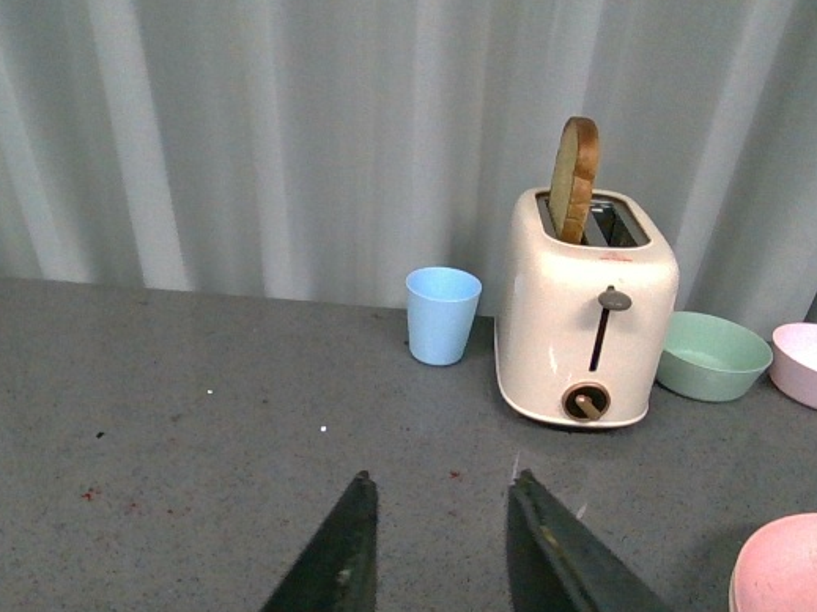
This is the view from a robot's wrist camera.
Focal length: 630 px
- Checking alignment with the pink plate @ (809,571): does the arm go left or right?
a. right
b. left
- a
- In the direction the fingers point, how far is the pink plate @ (809,571) ahead of the jaws?
a. 2.1 cm
b. 4.6 cm
c. 21.5 cm
d. 9.9 cm
- c
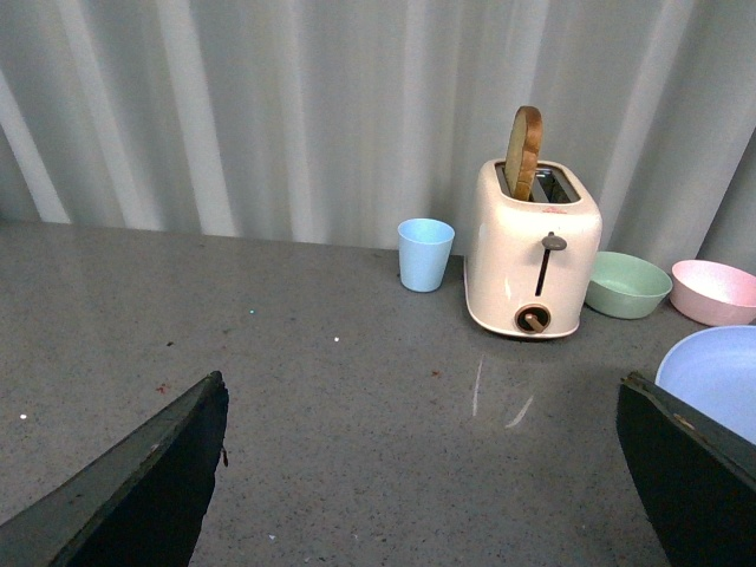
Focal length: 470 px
- Checking alignment with the light blue plate @ (706,371): does the arm go left or right?
a. right
b. left
- a
- In the direction the fingers point, how far is the light blue plate @ (706,371) ahead of the jaws?
a. 22.7 cm
b. 13.3 cm
- a
